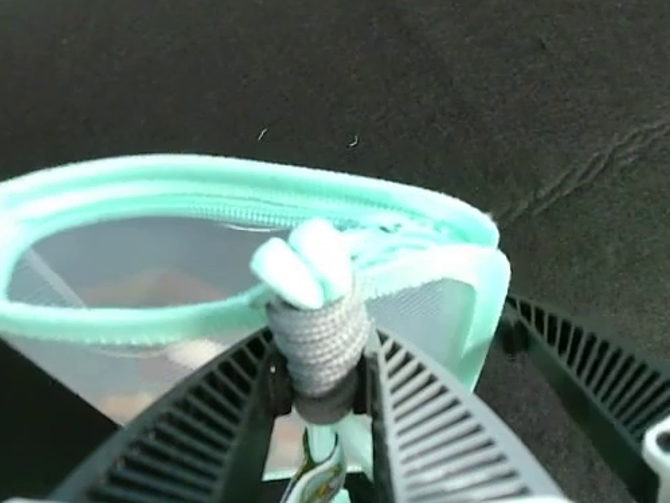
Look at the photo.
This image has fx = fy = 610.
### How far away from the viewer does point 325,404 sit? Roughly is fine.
12 cm

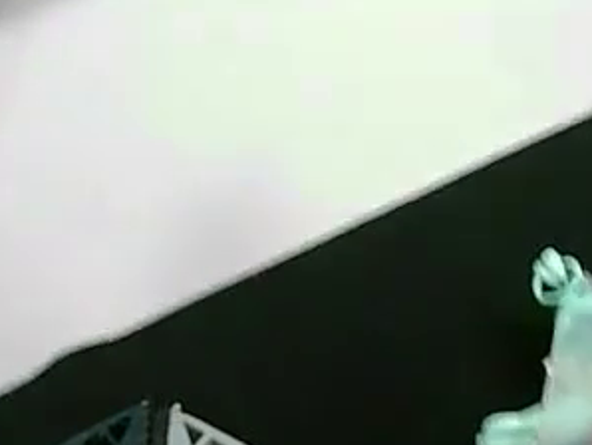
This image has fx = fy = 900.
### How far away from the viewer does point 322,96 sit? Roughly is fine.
56 cm

